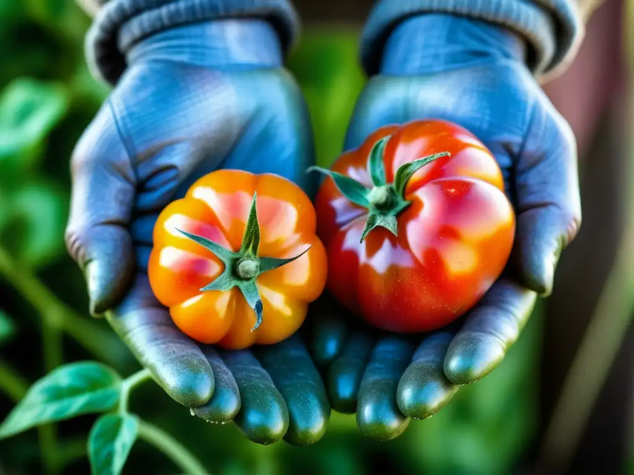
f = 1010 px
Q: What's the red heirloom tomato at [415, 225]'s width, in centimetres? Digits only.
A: 8.2
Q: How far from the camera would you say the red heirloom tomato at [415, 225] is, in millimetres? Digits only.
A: 409
